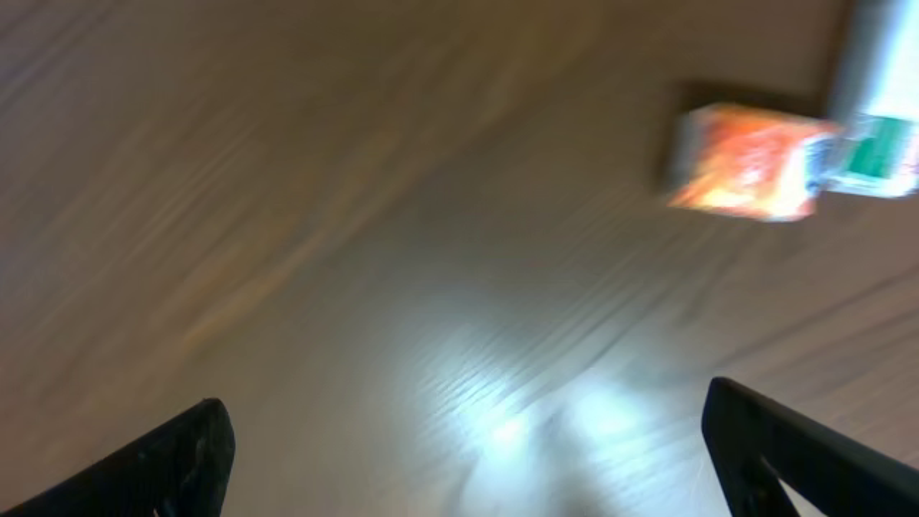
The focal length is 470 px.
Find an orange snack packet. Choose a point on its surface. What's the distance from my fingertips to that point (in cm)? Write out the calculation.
Where the fingertips would meet: pixel (454, 427), depth ≈ 9.5 cm
Orange snack packet: pixel (751, 160), depth ≈ 25.6 cm
Ahead = object depth − fingertip depth = 25.6 − 9.5 = 16.1 cm
Right of the fingertips ≈ 16.5 cm
Down from the fingertips ≈ -8.8 cm
Total distance = √(ahead² + right² + down²) = √(16.1² + 16.5² + (-8.8)²) = 24.7 cm
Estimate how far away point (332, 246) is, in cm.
29.8
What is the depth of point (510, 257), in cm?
29.4
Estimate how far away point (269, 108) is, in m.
0.281
